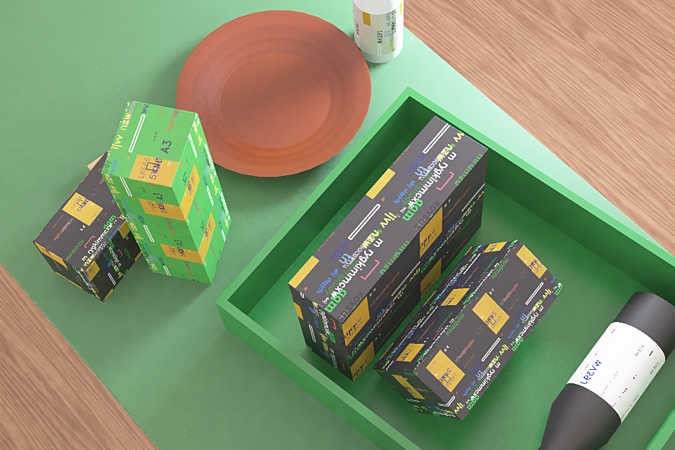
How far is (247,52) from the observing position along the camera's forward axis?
1.22 meters

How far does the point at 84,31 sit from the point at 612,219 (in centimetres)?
63.5

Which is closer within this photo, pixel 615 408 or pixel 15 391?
pixel 615 408

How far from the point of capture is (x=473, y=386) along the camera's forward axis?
37.85 inches

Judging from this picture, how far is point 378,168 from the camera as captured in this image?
3.792ft

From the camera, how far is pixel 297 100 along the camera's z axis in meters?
1.20

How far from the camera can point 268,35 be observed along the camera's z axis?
4.019ft

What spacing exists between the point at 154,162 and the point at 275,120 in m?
0.28

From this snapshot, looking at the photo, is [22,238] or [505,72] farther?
[505,72]

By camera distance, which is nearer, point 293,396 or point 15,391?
point 293,396

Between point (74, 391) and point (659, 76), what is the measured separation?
3.899 ft

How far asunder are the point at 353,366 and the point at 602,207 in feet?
1.05

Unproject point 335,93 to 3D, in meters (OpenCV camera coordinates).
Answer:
(-0.002, -0.144, 1.194)

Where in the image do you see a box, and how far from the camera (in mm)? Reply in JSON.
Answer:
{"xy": [469, 329], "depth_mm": 965}

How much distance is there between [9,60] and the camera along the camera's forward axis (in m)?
1.24

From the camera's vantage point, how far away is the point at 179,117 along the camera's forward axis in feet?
3.09

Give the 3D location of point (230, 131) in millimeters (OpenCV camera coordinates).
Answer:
(-116, -102, 1183)

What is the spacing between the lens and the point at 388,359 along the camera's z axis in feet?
3.32
